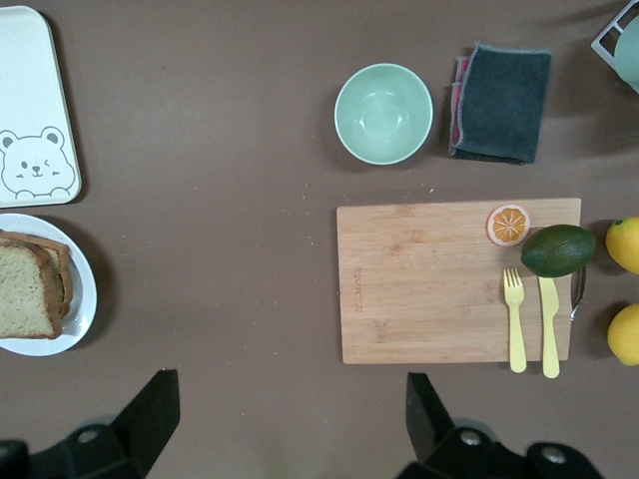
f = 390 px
- required lateral move for the cutting board @ (422, 266): right
- forward fingertip travel left to the cutting board @ (422, 266) (millimeters): 380
